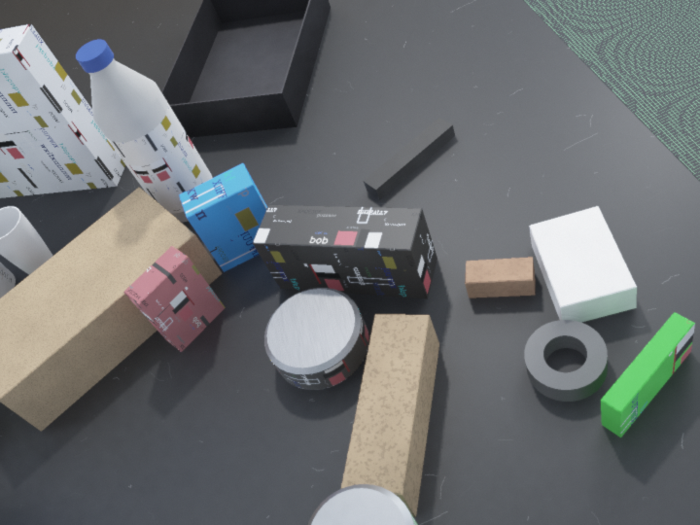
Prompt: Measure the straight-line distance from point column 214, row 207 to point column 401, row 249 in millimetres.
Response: about 184 millimeters

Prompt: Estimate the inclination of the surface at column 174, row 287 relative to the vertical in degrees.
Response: about 0°

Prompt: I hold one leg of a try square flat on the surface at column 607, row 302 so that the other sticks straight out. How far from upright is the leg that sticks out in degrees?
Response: about 90°

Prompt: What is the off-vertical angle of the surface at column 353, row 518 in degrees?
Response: about 90°

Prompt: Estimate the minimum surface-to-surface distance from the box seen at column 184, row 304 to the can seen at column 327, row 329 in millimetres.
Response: about 73 millimeters

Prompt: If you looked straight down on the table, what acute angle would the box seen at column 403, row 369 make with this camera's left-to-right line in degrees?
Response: about 79°

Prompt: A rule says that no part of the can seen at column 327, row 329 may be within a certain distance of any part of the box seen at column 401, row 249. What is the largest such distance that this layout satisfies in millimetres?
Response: about 15 millimeters

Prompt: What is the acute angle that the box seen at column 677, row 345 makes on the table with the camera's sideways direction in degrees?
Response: about 44°

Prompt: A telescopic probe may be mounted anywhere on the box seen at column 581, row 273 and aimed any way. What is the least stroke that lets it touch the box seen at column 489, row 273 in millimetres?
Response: about 5 millimeters

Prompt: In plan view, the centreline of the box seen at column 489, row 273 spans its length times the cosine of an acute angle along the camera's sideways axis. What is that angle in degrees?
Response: about 8°

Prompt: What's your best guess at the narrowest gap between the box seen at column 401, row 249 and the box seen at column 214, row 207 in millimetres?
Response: about 18 millimeters

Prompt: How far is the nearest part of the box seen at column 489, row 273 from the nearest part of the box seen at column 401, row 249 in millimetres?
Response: about 32 millimeters

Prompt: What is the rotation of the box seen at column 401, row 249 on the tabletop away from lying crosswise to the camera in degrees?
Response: about 15°

